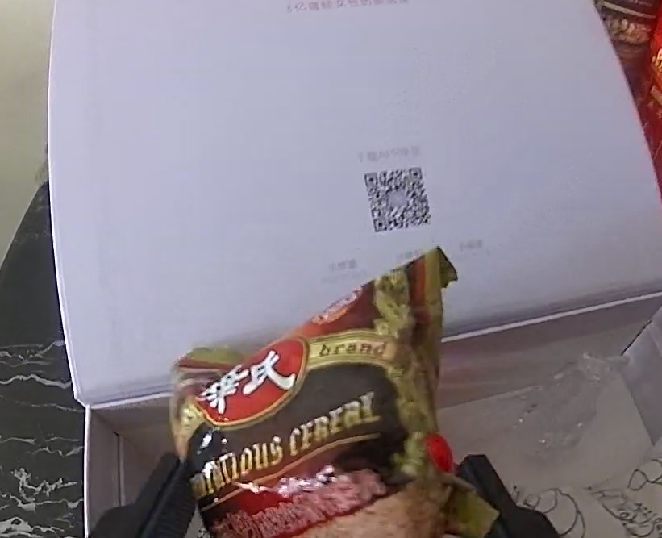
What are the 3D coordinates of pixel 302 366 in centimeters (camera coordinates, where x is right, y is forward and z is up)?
(-0.6, 9.6, -1.9)

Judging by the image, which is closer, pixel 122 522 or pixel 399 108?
pixel 122 522

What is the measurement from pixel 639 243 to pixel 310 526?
158 millimetres

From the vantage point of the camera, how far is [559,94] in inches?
6.56

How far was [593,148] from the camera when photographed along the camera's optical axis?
0.165 m

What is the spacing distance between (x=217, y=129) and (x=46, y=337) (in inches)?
6.24

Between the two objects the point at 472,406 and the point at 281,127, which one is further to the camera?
the point at 472,406

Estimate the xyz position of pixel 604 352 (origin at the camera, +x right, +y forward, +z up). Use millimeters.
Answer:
(120, 191, -34)

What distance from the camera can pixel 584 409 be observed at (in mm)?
190

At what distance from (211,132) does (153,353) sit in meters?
0.073

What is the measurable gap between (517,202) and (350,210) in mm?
57

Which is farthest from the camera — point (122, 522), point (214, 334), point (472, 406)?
point (472, 406)

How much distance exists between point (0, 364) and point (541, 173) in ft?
0.889

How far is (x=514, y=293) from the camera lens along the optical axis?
155 mm

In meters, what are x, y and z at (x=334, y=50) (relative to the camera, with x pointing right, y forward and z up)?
(0.001, 0.161, 0.077)

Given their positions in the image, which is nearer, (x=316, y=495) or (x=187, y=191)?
(x=316, y=495)

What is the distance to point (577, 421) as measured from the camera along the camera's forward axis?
18.8 cm

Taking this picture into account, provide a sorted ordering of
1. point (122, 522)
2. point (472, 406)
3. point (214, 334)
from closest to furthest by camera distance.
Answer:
point (122, 522) < point (214, 334) < point (472, 406)

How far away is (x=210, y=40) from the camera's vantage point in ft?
0.522

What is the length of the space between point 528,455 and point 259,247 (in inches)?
5.30

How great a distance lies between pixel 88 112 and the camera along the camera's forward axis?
15.3 centimetres

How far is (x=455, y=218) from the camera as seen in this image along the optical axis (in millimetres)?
156

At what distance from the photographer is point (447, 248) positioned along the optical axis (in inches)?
6.10
